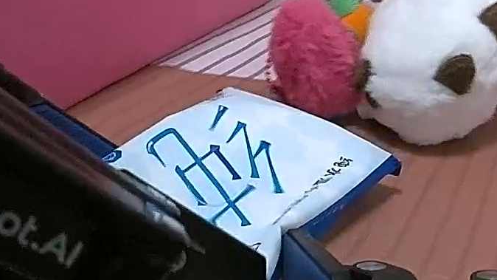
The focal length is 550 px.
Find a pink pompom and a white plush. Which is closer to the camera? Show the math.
Pink pompom: pixel (311, 44), depth ≈ 24.0 cm
White plush: pixel (426, 21), depth ≈ 21.8 cm
Depths: 21.8 < 24.0
Closer: white plush
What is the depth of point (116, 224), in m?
0.071
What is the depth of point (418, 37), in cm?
21.7
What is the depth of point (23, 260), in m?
0.065
